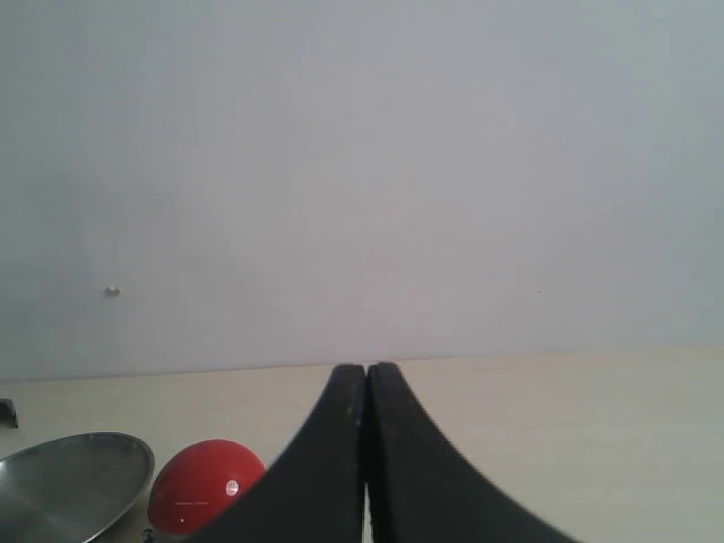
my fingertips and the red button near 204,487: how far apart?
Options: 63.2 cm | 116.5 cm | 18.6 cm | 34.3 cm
34.3 cm
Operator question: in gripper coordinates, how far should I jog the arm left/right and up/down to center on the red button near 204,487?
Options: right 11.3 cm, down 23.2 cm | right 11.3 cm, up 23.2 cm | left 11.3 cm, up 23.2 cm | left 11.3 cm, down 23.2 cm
left 11.3 cm, down 23.2 cm
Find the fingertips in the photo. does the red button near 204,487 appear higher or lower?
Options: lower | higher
lower
